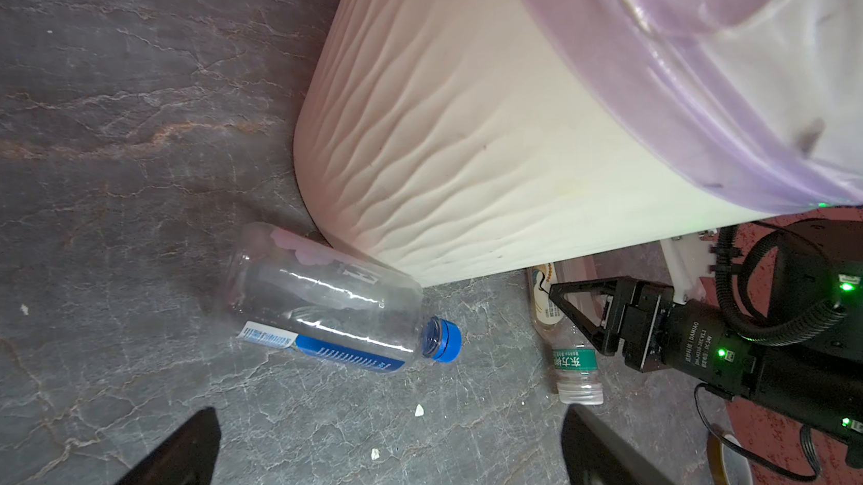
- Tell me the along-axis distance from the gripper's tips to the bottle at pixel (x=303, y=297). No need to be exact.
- Something like 4 inches.
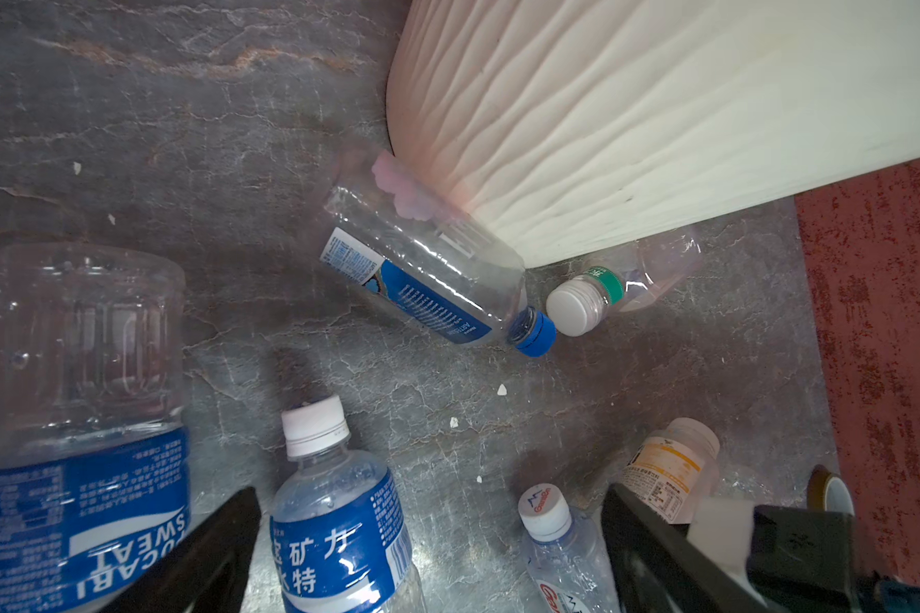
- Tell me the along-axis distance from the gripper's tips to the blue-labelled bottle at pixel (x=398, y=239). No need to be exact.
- Something like 5 inches.
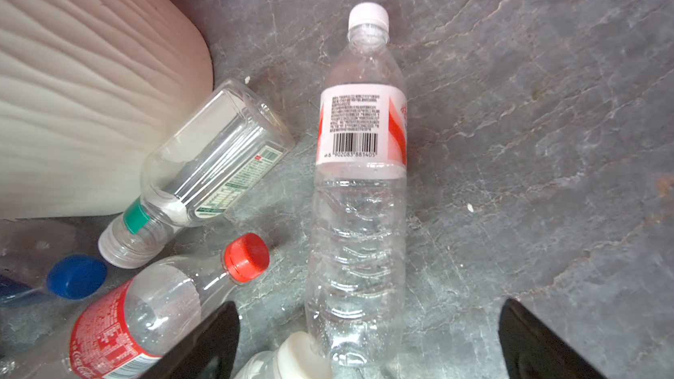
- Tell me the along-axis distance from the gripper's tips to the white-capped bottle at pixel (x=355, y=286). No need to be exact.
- Something like 2 inches.
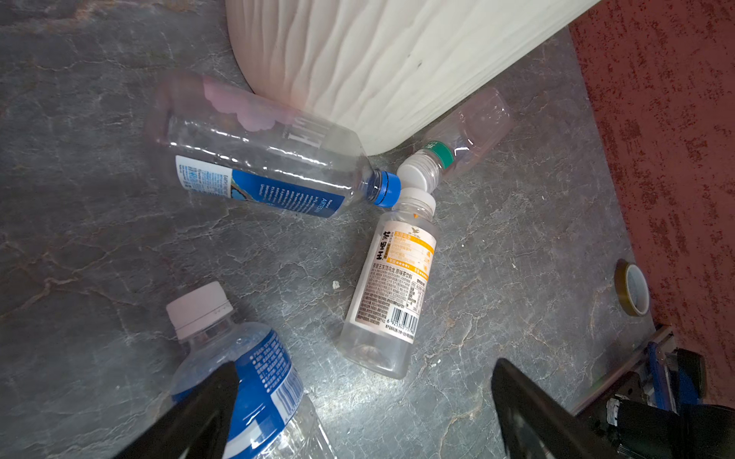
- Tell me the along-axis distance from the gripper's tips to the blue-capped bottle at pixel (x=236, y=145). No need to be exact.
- Something like 4 inches.
